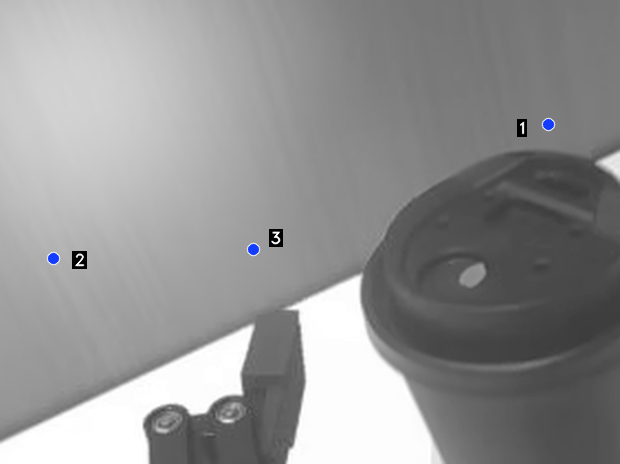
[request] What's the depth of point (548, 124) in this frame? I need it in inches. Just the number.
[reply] 17.1
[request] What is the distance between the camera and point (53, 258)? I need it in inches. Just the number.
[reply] 14.9
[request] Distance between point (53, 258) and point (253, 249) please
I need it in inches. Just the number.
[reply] 3.3
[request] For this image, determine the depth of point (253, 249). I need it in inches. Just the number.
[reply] 16.1
